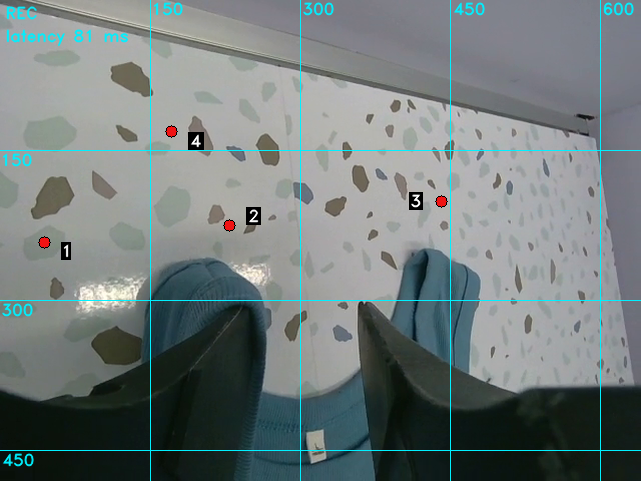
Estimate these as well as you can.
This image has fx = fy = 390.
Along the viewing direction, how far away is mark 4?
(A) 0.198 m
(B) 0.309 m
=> A
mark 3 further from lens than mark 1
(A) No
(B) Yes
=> B
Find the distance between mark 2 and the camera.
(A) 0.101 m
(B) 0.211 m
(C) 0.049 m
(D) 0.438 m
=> B
